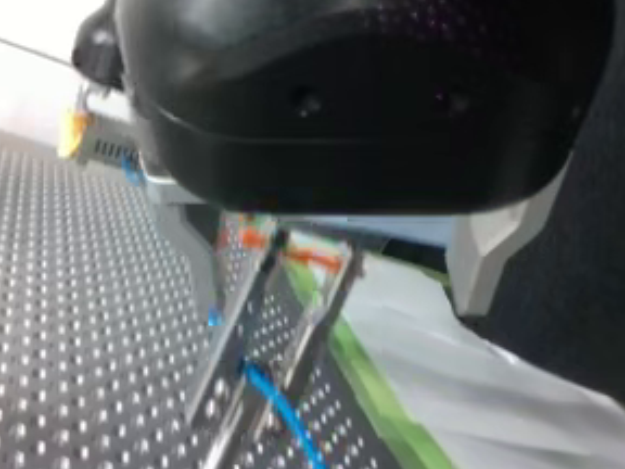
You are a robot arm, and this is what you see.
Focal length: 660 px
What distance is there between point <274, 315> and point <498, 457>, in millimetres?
208

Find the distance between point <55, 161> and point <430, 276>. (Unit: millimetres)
535

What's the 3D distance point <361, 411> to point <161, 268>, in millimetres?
211

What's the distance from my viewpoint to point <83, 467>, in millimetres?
301

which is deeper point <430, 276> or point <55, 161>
point <430, 276>

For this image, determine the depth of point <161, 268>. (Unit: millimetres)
558

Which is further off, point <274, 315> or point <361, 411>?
point <274, 315>

